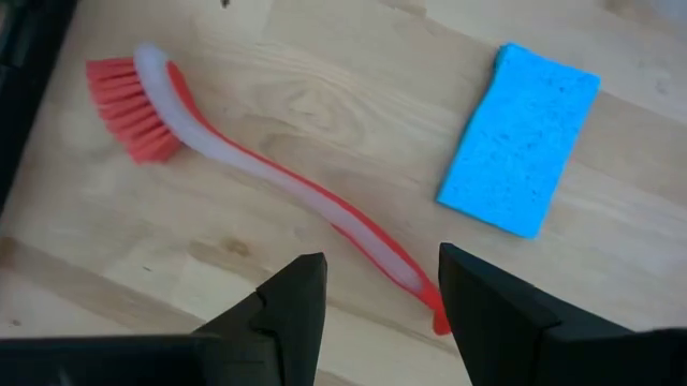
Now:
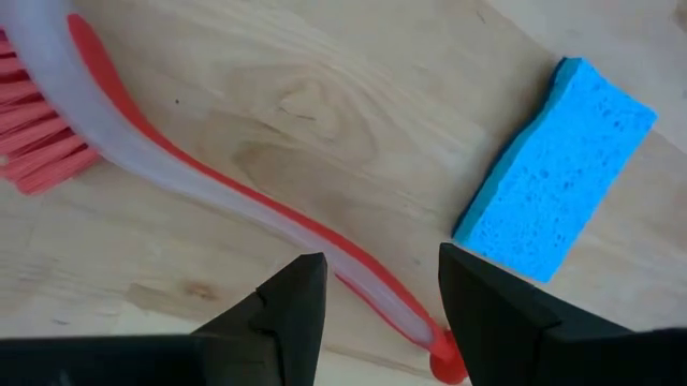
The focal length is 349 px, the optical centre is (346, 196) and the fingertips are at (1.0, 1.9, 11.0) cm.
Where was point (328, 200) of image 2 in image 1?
[329, 172]
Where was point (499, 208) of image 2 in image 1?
[467, 167]
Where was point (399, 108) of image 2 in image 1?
[376, 101]
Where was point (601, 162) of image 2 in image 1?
[558, 123]
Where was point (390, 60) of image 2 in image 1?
[365, 69]
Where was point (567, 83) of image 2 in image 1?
[501, 62]
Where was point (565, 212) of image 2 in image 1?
[534, 170]
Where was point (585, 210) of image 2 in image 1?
[554, 166]
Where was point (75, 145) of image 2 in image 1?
[164, 130]
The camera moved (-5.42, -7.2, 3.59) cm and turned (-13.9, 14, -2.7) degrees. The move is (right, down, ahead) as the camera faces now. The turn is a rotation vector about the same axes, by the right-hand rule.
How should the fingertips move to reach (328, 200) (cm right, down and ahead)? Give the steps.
Match in image 1: (329, 172)
Lens distortion: small
Without the rotation = (329, 172) rotated by (13.9, -14, 2.7) degrees = (241, 77)
Shift in y = 77 - 200 = -123 px
Pixels from centre = 77 - 196 = -119 px
Depth = (focal length * move down - pixels from centre * move ahead) / shift = (349 * (-7.2) - (-119) * 3.59) / (-123) = (-2512.8 - (-427.21)) / (-123) = -2085.59 / (-123) = 17.0 cm
Right of the camera = (x - centre x) * depth / focal length = (328 - 346) * 17.0 / 349 = -0.9 cm
Down from the camera = (y - centre y) * depth / focal length = (200 - 196) * 17.0 / 349 = 0.2 cm
From the fingertips = (right, down, depth) - fingertips = (-0.9, 0.2, 17.0) - (1.0, 1.9, 11.0) = (-1.9, -1.7, 6.0) cm
Between the fingers? no
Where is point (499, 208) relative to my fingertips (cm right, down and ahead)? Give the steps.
Match in image 1: (467, 167)
Lens distortion: small
Without the rotation = (467, 167) rotated by (13.9, -14, 2.7) degrees = (384, 86)
Shift in y = 86 - 208 = -122 px
Pixels from centre = 86 - 196 = -110 px
Depth = (focal length * move down - pixels from centre * move ahead) / shift = (349 * (-7.2) - (-110) * 3.59) / (-122) = (-2512.8 - (-394.9)) / (-122) = -2117.9 / (-122) = 17.4 cm
Right of the camera = (x - centre x) * depth / focal length = (499 - 346) * 17.4 / 349 = 7.6 cm
Down from the camera = (y - centre y) * depth / focal length = (208 - 196) * 17.4 / 349 = 0.6 cm
From the fingertips = (right, down, depth) - fingertips = (7.6, 0.6, 17.4) - (1.0, 1.9, 11.0) = (6.6, -1.3, 6.4) cm
Between the fingers? no
